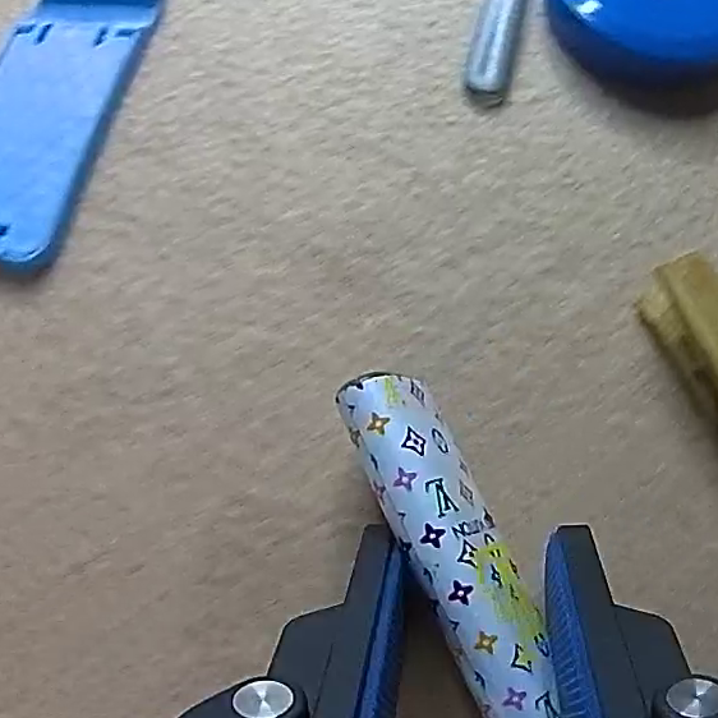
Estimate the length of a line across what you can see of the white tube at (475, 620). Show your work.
Real size ≈ 1.4 cm
Endpoints: (445, 635), (529, 595)
Apparent size = sqrt((529 - 445)^2 + (635 - 595)^2) = 93 px
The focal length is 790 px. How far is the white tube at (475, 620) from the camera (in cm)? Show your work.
Depth = focal length * real size / apparent size = 790 * 1.4 / 93 = 11.9 cm
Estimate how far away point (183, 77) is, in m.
0.157
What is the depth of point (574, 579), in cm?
10.4
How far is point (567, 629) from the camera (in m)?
0.095
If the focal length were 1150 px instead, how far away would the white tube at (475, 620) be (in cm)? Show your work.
Depth = focal length * real size / apparent size = 1150 * 1.4 / 93 = 17.3 cm
